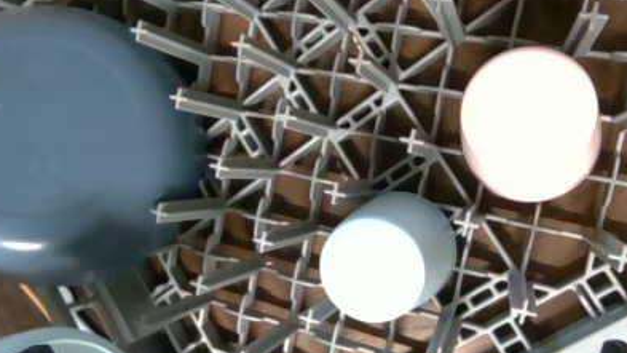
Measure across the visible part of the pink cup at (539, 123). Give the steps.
Physical span ≈ 5.8 cm
Opposite edges: (461, 132), (599, 117)
Span in the image = sqrt((599 - 461)^2 + (132 - 117)^2) = 139 px
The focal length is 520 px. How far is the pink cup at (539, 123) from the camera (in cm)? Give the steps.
Distance = focal length * physical span / span in the image = 520 * 5.8 / 139 = 21.7 cm
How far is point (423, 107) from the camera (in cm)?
35.7
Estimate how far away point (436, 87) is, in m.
0.354
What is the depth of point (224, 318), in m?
0.417
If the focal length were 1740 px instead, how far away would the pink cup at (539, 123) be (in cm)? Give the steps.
Distance = focal length * physical span / span in the image = 1740 * 5.8 / 139 = 72.6 cm
